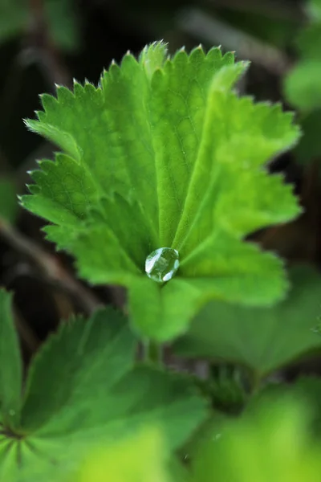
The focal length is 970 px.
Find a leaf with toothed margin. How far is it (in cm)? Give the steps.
Pixel: (167, 182)
Endpoints: (111, 64), (220, 298)
Size in the image = √((220 - 111)² + (298 - 64)²) = 258 px
True size ≈ 3.8 cm
Depth = focal length · true size / size in the image = 970 · 3.8 / 258 = 14.3 cm
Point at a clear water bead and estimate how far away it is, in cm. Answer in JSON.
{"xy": [162, 264], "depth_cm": 14.2}
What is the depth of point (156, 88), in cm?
14.6
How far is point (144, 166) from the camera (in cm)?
14.9
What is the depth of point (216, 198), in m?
0.14
